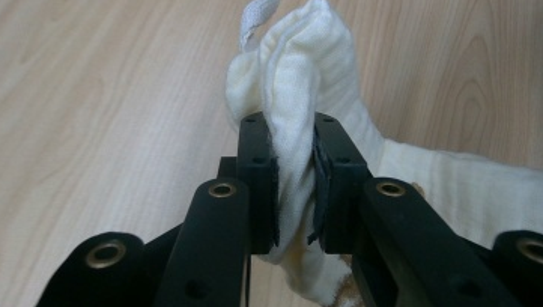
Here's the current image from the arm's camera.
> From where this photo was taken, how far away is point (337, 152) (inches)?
Close to 3.4 inches.
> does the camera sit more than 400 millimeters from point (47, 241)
No
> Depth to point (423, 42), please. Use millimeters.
Estimated at 224 millimeters.
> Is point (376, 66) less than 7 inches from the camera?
No
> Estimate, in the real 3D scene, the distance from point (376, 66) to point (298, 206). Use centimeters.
About 15.6 centimeters apart.
